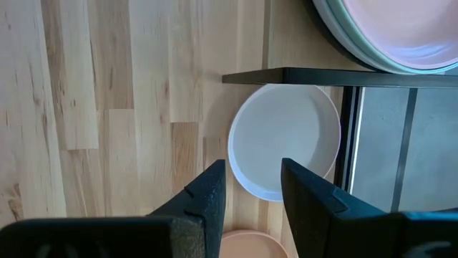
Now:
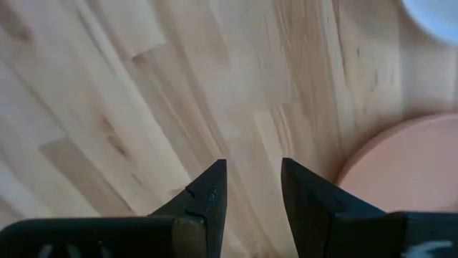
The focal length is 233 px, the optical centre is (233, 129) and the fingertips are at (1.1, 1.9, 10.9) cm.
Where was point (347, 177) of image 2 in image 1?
out of view
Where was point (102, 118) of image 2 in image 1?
[14, 184]
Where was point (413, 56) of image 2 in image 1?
[238, 194]
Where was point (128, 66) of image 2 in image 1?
[62, 154]
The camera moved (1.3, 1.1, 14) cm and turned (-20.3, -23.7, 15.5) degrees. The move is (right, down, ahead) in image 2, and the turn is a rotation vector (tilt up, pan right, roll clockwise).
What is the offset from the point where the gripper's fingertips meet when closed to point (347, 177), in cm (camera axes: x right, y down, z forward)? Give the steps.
In image 1: out of view, so can't triangulate
Estimated depth ≈ 24.5 cm
Right of the camera = (x - centre x) · depth / focal length = (347 - 233) · 24.5 / 233 = 12.0 cm
Down from the camera = (y - centre y) · depth / focal length = (177 - 129) · 24.5 / 233 = 5.0 cm
From the fingertips = (right, down, depth) - fingertips = (12.0, 5.0, 24.5) - (1.1, 1.9, 10.9) = (10.9, 3.1, 13.6) cm
Between the fingers? no
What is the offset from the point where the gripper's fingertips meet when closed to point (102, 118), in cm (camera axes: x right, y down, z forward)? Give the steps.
In image 1: (14, 184)
Lens distortion: small
With the camera's turn undone = (14, 184) rotated by (20.3, 23.7, -15.5) degrees = (161, 129)
Disparity in x = 161 - 102 = 59 px
Pixels from centre = 161 - 233 = -72 px
Depth = (focal length · move right - pixels from centre · move ahead) / disparity = (233 · 1.3 - (-72) · 14) / 59 = (302.9 - (-1008)) / 59 = 1310.9 / 59 = 22.2 cm
Right of the camera = (x - centre x) · depth / focal length = (102 - 233) · 22.2 / 233 = -12.5 cm
Down from the camera = (y - centre y) · depth / focal length = (118 - 129) · 22.2 / 233 = -1.0 cm
From the fingertips = (right, down, depth) - fingertips = (-12.5, -1.0, 22.2) - (1.1, 1.9, 10.9) = (-13.6, -2.9, 11.3) cm
Between the fingers? no
